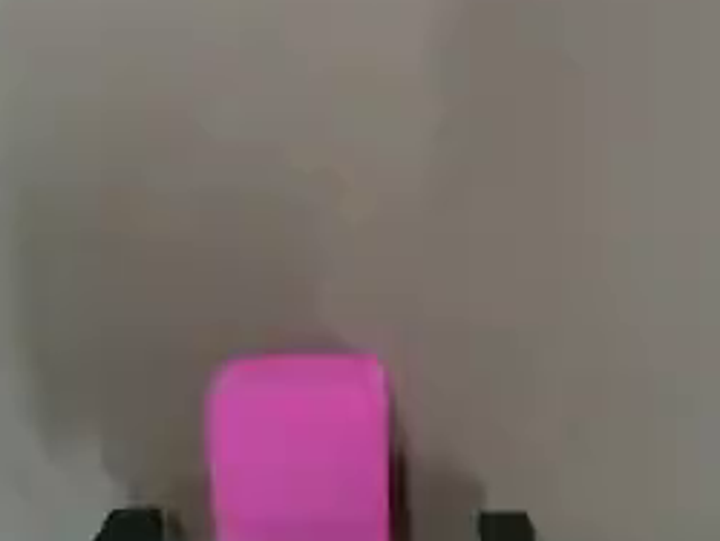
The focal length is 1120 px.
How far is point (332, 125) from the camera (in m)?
0.15
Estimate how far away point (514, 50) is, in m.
0.15
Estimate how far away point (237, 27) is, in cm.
14.8
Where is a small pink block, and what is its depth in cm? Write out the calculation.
Pixel: (298, 424)
Endpoints: (211, 484), (387, 484)
Span in pixels = 387 - 211 = 176 px
True span ≈ 2.3 cm
Distance = focal length × true span / span in pixels = 1120 × 2.3 / 176 = 14.6 cm
